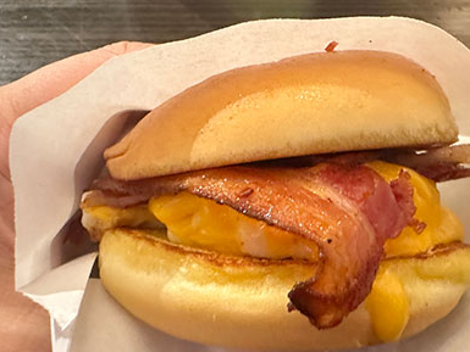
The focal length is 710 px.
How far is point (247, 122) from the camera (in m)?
0.178
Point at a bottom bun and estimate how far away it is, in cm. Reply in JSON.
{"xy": [260, 294], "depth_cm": 17.9}
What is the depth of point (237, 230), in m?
0.187
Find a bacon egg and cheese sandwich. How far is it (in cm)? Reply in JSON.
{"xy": [289, 207], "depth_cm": 17.5}
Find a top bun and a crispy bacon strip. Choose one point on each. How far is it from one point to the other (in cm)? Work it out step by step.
Top bun: at (289, 113), depth ≈ 17.7 cm
Crispy bacon strip: at (302, 212), depth ≈ 17.4 cm
Gap in the image plane ≈ 2.5 cm
Depth gap = 17.7 - 17.4 = 0.3 cm
Distance = √(gap in the image plane² + depth gap²) = √(2.5² + 0.3²) = 2.5 cm
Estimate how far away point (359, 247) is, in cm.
17.0
